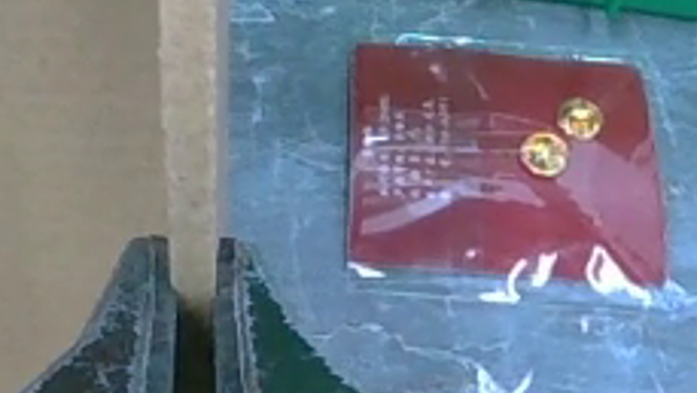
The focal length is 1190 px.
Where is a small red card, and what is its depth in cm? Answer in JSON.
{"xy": [503, 166], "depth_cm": 27.3}
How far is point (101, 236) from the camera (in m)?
0.18
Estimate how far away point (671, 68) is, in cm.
29.1
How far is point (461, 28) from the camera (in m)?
0.30
